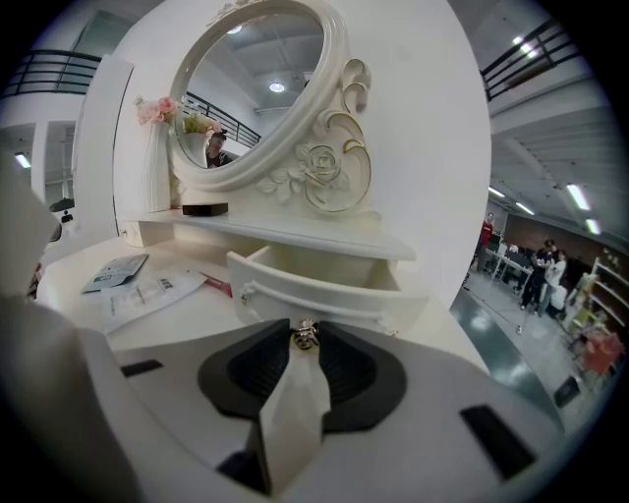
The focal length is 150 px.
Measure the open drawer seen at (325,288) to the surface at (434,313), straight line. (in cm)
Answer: Close to 21 cm.
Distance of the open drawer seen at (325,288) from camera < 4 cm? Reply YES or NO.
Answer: NO
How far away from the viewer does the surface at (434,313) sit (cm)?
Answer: Roughly 18 cm from the viewpoint.
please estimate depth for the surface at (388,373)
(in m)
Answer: Close to 0.05 m.
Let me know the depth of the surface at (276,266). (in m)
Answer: Roughly 0.18 m.
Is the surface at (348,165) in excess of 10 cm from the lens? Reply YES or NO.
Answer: YES
